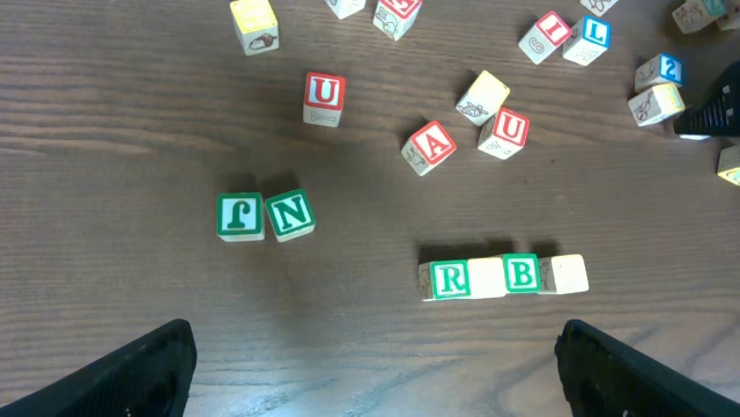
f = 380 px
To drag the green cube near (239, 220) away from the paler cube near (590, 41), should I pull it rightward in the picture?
no
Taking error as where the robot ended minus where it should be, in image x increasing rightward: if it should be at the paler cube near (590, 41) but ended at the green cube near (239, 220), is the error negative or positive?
negative
